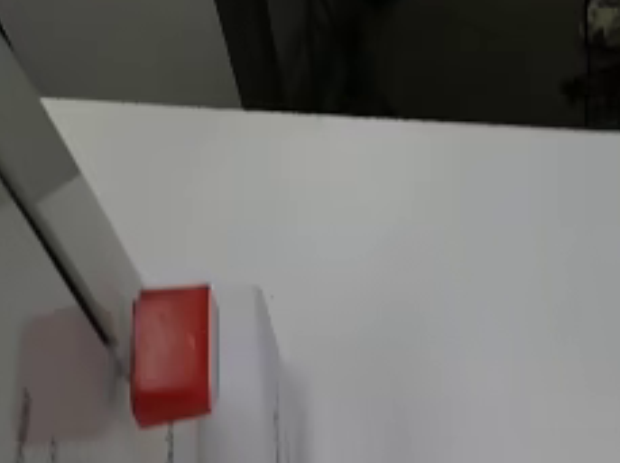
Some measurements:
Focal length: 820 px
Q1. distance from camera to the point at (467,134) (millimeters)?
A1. 420 mm

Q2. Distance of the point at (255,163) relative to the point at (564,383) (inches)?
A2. 7 in

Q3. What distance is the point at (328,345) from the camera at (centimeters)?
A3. 36 cm

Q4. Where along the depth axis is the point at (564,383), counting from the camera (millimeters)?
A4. 331 mm

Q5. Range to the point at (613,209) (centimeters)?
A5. 38 cm

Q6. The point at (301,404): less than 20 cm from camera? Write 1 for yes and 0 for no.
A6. 0

